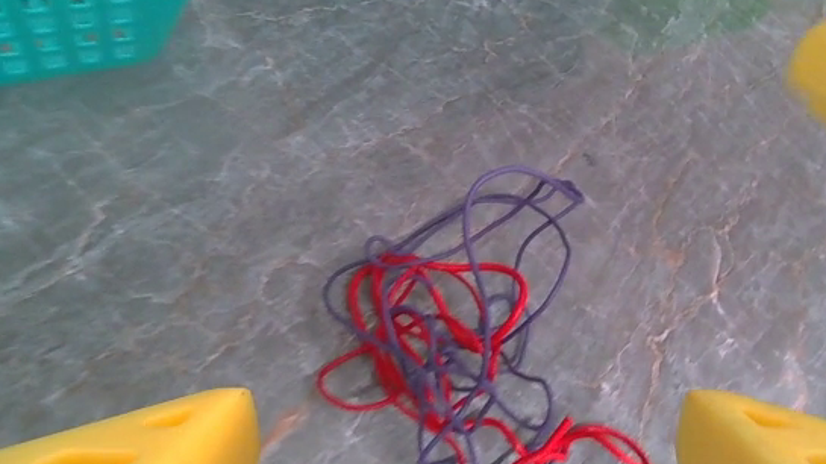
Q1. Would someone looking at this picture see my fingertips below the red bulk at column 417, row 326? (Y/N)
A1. Y.

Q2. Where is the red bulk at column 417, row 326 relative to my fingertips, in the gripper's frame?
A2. 1.9 centimetres to the left / 6.9 centimetres down / 11.0 centimetres forward.

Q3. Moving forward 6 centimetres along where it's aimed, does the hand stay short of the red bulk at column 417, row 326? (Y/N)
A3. Y.

